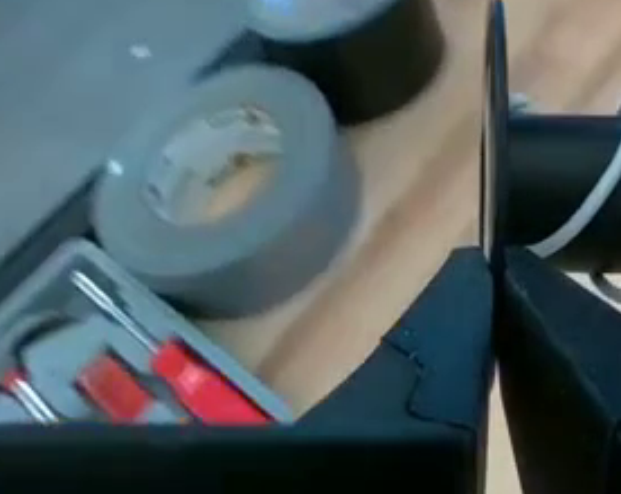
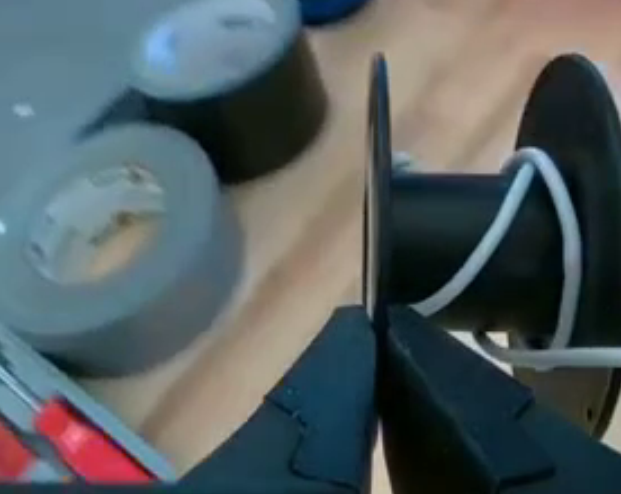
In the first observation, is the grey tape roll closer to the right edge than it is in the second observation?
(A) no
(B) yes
B
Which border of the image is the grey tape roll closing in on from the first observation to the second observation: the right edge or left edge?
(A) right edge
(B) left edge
B
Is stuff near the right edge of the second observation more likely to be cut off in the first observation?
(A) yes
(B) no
A
